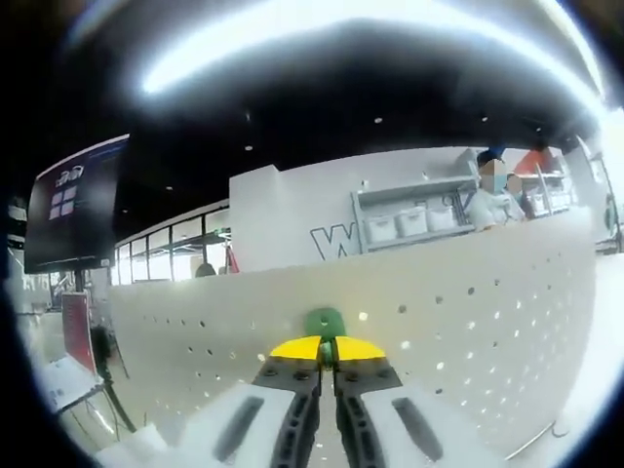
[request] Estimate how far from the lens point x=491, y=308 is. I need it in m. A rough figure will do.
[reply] 0.1 m
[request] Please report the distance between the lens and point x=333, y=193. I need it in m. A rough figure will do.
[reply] 2.7 m
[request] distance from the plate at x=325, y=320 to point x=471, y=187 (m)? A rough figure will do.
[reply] 2.9 m
